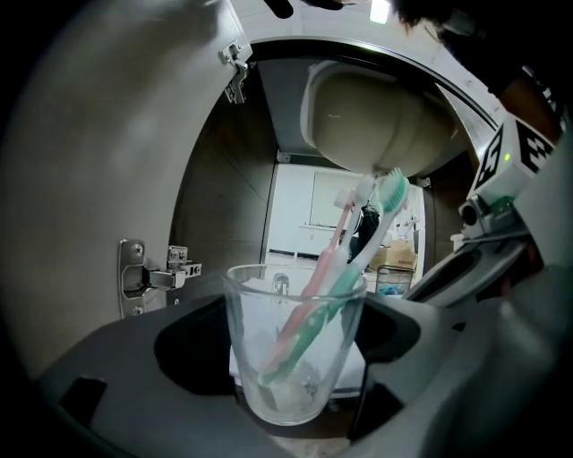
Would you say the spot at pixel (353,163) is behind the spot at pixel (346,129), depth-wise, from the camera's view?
yep

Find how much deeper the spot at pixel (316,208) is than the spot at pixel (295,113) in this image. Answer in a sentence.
From the camera, the spot at pixel (316,208) is more distant than the spot at pixel (295,113) by 3.470 meters.

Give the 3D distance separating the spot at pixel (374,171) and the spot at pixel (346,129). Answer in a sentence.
As the crow flies, the spot at pixel (374,171) to the spot at pixel (346,129) is 0.150 meters.

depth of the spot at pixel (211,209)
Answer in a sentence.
Along the camera's viewing axis, the spot at pixel (211,209) is 0.184 meters out.

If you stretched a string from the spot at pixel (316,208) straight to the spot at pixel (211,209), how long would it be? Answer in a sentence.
The actual distance between the spot at pixel (316,208) and the spot at pixel (211,209) is close to 3.790 meters.

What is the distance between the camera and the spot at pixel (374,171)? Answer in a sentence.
From where the picture was taken, the spot at pixel (374,171) is about 0.346 meters away.

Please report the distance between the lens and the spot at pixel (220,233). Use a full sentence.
The distance between the camera and the spot at pixel (220,233) comes out to 0.215 meters.

